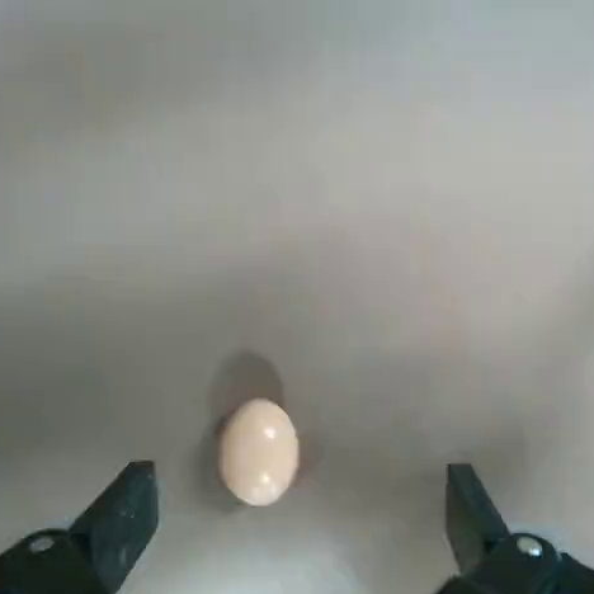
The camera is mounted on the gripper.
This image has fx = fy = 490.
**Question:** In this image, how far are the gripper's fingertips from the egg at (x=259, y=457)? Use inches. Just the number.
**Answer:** 3.9

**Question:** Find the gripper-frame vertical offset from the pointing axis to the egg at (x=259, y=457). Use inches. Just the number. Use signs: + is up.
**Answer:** -1.4

